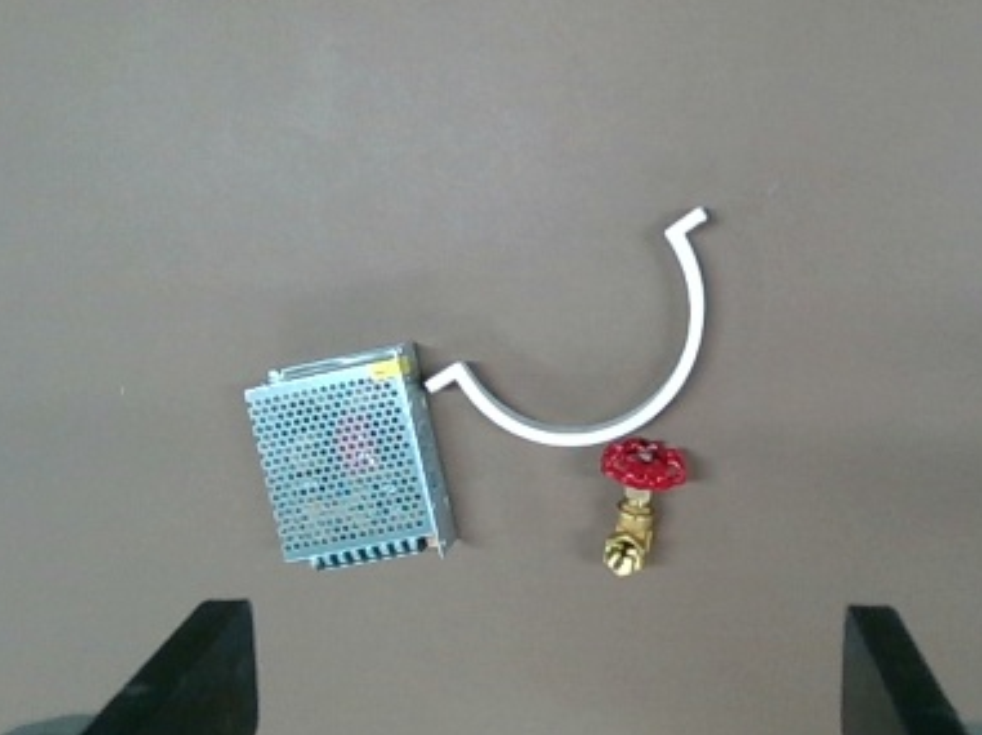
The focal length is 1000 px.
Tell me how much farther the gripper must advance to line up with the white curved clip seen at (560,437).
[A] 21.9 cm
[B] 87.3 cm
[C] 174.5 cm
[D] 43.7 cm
[D]
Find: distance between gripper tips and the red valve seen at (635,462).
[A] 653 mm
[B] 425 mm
[B]
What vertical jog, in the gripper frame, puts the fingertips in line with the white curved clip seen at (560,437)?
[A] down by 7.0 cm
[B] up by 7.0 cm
[A]
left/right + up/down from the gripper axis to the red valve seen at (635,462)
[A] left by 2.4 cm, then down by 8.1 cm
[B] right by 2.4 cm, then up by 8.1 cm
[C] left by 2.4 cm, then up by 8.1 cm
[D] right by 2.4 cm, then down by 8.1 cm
[D]
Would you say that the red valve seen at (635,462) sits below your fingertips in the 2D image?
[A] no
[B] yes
[A]
